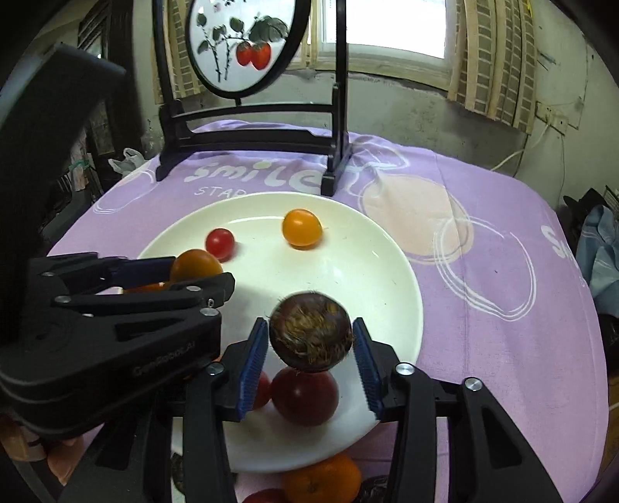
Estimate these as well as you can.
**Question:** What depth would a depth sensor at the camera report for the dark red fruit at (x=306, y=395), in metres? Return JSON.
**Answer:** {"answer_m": 0.111}

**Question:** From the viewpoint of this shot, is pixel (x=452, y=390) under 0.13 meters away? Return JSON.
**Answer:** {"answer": true}

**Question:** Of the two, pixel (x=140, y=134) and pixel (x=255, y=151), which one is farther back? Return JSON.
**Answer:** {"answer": "pixel (x=140, y=134)"}

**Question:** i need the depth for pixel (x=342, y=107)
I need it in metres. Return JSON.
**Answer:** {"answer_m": 0.275}

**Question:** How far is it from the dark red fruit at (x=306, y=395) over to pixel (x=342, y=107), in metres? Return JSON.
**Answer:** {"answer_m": 0.331}

